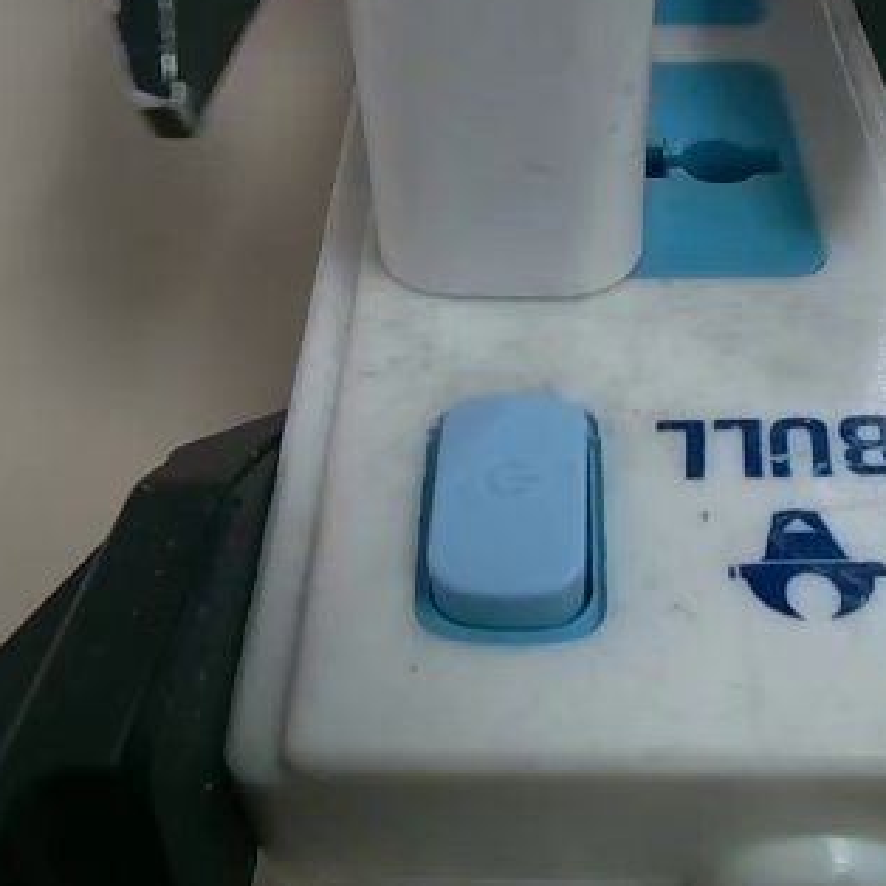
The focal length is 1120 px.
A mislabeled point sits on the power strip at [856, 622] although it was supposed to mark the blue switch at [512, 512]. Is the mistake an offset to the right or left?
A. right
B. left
A
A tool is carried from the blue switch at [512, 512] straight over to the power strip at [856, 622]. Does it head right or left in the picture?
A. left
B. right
B
